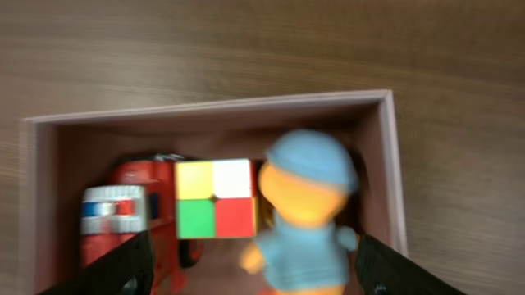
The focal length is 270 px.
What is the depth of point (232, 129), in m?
0.202
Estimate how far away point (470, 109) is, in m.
0.194
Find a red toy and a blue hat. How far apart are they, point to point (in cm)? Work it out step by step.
Red toy: pixel (128, 207), depth: about 15.6 cm
Blue hat: pixel (307, 152), depth: about 14.5 cm
Difference across the image: about 10.8 cm
Depth difference = 15.6 - 14.5 = 1.1 cm
Straight-line distance = sqrt(difference across the image^2 + depth difference^2) = sqrt(10.8^2 + 1.1^2) = 10.9 cm
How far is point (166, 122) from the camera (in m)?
0.159
